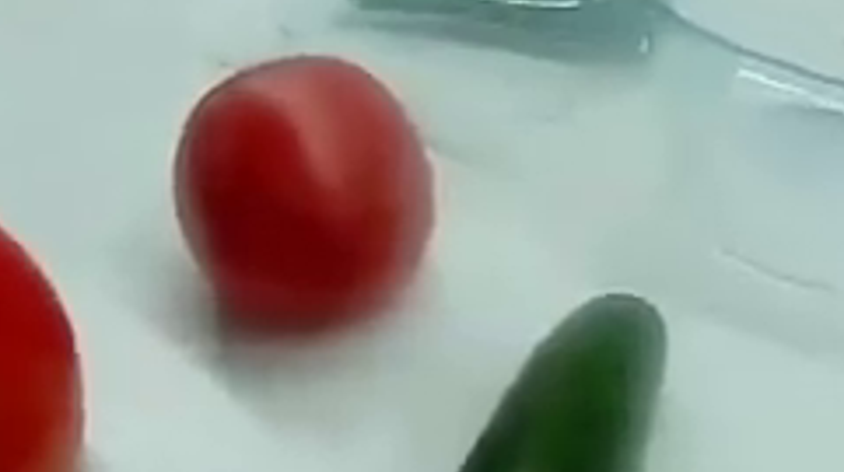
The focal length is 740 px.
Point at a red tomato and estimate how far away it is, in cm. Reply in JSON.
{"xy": [299, 183], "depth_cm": 15.8}
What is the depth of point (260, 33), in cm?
38.7
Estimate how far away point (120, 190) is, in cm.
23.5
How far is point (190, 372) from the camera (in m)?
0.164
